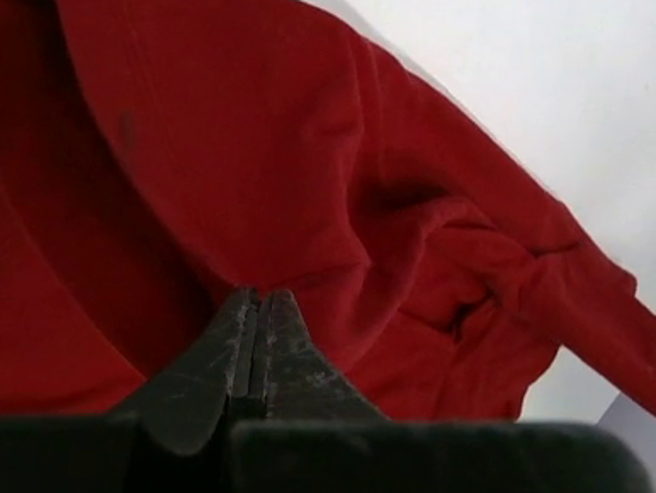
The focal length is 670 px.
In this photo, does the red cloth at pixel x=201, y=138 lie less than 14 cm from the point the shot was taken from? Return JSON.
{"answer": false}
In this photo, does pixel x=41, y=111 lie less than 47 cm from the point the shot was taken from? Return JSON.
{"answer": true}
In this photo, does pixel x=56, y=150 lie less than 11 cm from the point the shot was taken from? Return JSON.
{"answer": false}
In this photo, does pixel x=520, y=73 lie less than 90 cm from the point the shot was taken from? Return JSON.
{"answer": true}
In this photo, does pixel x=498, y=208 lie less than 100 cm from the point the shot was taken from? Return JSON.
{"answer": true}
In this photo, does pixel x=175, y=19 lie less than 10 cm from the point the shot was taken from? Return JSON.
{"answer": false}
